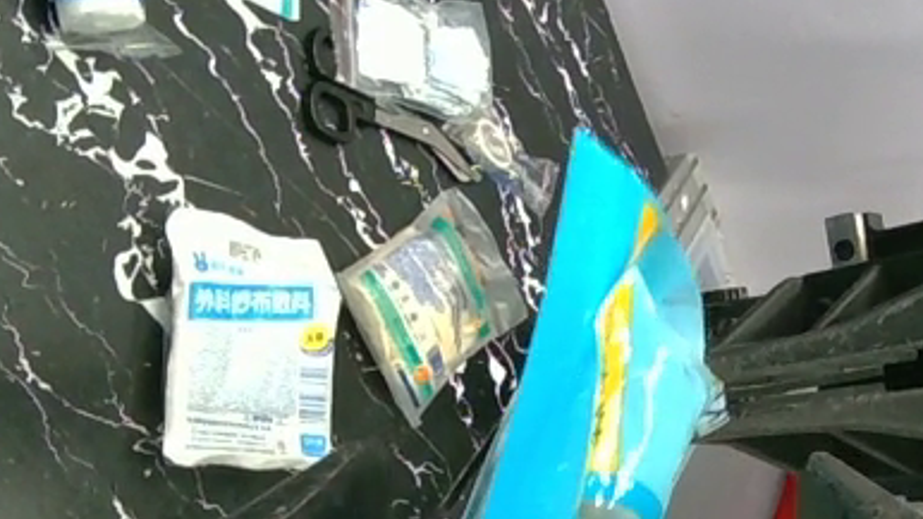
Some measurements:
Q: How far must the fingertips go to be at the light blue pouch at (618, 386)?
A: Measured at the fingertips, my distance to the light blue pouch at (618, 386) is 5.6 centimeters.
